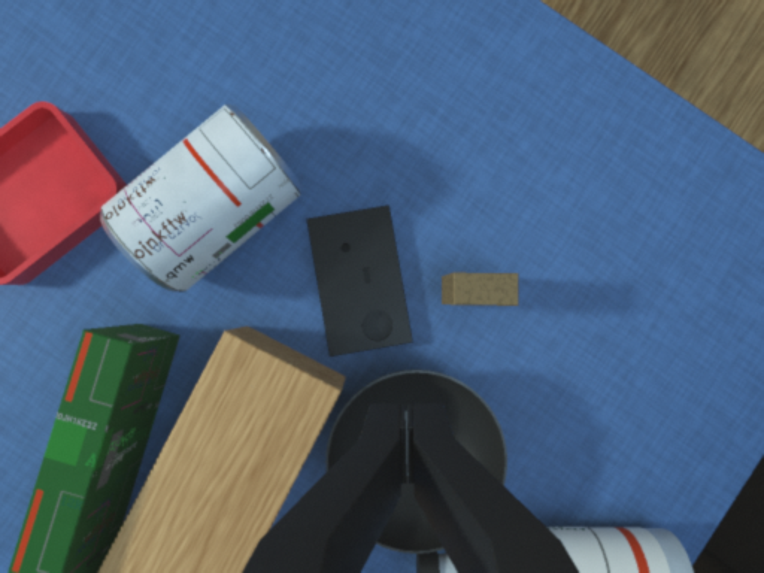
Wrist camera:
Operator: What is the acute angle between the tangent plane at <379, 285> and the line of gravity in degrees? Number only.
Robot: 90
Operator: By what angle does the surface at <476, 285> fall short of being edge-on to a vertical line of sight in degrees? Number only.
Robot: 90
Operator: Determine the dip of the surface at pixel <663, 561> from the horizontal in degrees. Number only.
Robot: 44
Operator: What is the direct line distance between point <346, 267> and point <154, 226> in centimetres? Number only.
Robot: 13
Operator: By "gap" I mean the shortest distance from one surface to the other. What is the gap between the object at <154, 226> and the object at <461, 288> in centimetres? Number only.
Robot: 11
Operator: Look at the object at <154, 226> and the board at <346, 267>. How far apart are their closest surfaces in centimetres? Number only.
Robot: 2
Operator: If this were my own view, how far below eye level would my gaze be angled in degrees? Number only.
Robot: 88
